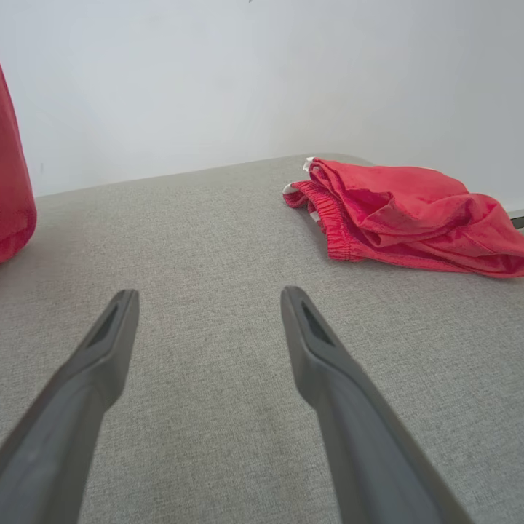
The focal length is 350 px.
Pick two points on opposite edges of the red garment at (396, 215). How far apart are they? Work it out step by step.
Physical size: about 18.6 cm
Edges: (286, 203), (515, 229)
Size in the image = sqrt((515 - 286)^2 + (229 - 203)^2) = 230 px
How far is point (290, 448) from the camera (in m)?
0.180
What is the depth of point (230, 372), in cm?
21.2
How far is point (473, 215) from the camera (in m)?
0.246
